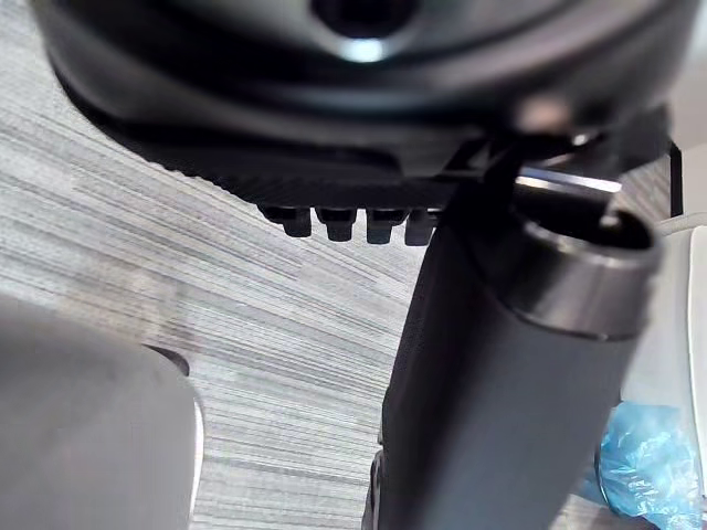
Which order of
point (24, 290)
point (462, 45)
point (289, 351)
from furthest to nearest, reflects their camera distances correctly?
point (289, 351)
point (24, 290)
point (462, 45)

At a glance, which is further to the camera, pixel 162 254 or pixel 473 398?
pixel 162 254

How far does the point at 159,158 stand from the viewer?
55mm

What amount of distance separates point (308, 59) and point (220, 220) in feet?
1.790

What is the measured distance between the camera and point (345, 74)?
0.044 m

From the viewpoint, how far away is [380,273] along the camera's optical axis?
2.253 feet

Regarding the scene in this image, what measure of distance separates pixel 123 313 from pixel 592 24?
1.855ft

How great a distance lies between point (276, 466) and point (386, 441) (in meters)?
0.573

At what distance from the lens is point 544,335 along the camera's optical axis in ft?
0.139

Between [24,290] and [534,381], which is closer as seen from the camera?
[534,381]

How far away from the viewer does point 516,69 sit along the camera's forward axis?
37 millimetres

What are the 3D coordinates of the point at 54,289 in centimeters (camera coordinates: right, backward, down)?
(-40.7, -42.9, 1.0)

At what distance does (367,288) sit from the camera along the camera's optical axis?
26.25 inches

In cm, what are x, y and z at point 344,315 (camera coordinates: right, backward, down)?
(-4.3, -63.6, 6.5)

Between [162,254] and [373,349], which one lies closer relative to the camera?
[162,254]

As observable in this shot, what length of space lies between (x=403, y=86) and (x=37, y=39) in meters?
0.684

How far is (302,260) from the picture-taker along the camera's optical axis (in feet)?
1.976

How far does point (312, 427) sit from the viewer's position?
584mm

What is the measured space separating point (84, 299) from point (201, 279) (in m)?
0.144

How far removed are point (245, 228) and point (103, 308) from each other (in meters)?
0.227

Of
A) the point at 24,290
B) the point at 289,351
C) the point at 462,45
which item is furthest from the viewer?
the point at 289,351

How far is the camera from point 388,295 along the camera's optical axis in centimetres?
69.2

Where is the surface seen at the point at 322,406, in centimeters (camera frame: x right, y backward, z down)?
(-8.0, -59.8, 22.8)
